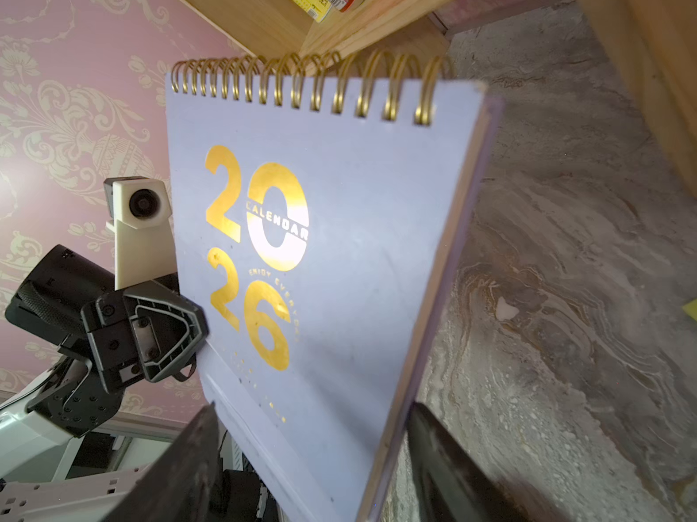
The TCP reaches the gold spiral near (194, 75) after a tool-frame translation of 4.8 cm to the left, 9.4 cm up and 7.8 cm forward.
